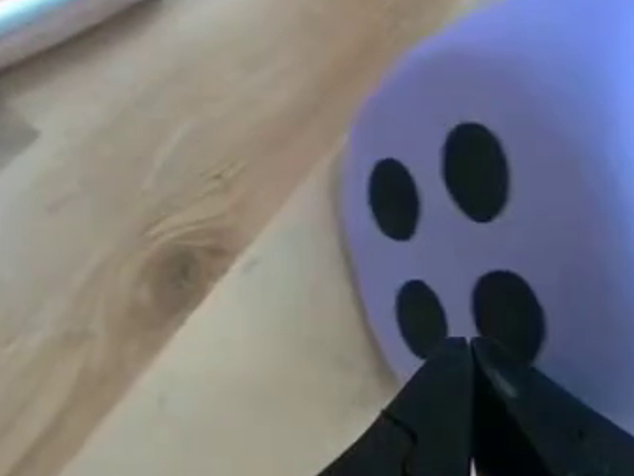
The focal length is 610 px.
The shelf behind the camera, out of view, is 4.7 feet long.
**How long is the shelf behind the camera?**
The shelf is 4.7 feet long.

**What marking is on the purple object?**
Black oval spots

**Which of the surface at x=29, y=401 and the spot @ x=604, y=254 is the camera farther from?**
The surface at x=29, y=401.

**Find the real distance, not the image one, between the surface at x=29, y=401 and the surface at x=467, y=157. [cm]**
8.9 cm.

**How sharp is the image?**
The image is rather soft and blurry.

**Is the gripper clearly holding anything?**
No, its dark jaws look closed with nothing clearly held between them.

**Tell me which of the surface at x=467, y=157 and the surface at x=108, y=349 is more distant from the lens.**
The surface at x=108, y=349.

**Q: distance between the surface at x=512, y=98 and the spot @ x=604, y=254 (cm)?**
2.8 cm.

